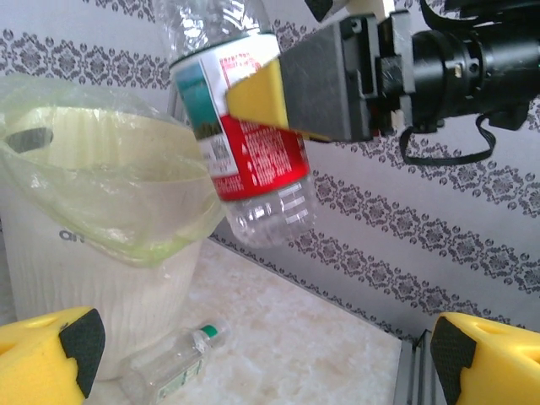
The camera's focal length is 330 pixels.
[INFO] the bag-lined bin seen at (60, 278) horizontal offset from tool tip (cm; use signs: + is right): -21
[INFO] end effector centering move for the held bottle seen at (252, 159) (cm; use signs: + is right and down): -1, -1
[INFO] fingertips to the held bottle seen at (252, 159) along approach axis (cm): 12
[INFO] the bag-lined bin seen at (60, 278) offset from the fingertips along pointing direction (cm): 20
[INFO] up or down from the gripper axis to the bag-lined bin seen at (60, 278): down
